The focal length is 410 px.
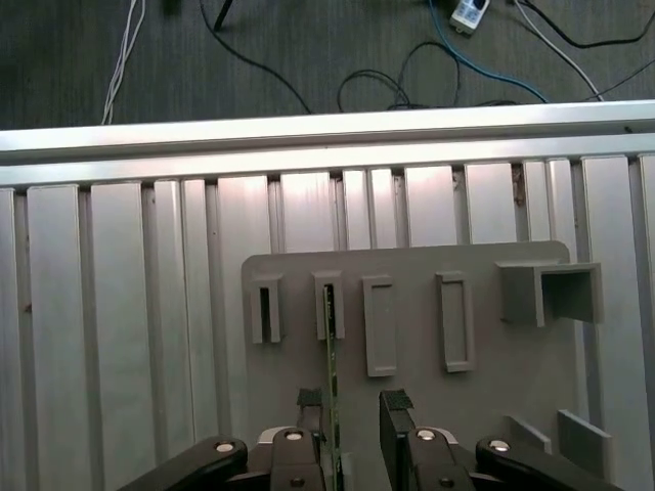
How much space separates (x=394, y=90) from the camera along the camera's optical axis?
3.661ft

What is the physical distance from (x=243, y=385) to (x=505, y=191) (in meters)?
0.209

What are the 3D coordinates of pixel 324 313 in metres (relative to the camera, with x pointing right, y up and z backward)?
(0.000, -0.035, -0.226)

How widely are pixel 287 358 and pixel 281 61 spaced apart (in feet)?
3.424

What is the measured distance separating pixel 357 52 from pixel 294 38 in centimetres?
17.9

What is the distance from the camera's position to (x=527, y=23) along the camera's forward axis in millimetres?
1140

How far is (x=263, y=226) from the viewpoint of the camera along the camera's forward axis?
0.846 feet

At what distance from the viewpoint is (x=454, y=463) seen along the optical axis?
9.8 centimetres

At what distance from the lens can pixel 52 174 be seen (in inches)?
9.96

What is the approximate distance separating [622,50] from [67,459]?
5.024 feet

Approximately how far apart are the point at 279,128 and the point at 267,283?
102 millimetres

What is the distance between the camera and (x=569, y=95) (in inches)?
44.83

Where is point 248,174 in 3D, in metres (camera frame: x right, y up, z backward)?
(-0.050, 0.050, -0.261)

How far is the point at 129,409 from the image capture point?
9.83 inches

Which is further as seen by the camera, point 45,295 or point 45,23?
point 45,23

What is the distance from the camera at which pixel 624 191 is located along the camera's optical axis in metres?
0.267

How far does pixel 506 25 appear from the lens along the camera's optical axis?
3.723 ft

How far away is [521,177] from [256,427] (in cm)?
23.4

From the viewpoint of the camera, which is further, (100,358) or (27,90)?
(27,90)

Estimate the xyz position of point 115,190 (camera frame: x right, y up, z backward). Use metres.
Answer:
(-0.133, 0.039, -0.255)

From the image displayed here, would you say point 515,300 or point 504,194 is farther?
point 504,194

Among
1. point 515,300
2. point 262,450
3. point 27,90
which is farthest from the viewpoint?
point 27,90

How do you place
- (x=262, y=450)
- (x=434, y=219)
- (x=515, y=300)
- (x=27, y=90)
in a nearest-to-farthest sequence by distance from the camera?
(x=262, y=450), (x=515, y=300), (x=434, y=219), (x=27, y=90)
